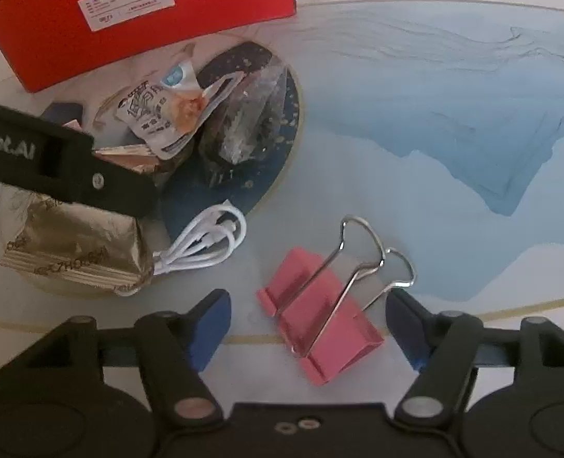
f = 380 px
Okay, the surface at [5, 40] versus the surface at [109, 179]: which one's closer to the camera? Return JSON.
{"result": "surface at [109, 179]"}
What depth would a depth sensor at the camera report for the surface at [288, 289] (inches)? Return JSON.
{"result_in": 6.4}
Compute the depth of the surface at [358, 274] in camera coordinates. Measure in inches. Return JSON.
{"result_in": 6.9}
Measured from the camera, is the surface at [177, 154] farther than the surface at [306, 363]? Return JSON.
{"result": true}
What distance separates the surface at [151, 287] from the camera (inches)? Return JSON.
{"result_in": 7.4}
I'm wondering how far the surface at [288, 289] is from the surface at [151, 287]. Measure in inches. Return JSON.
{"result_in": 2.9}
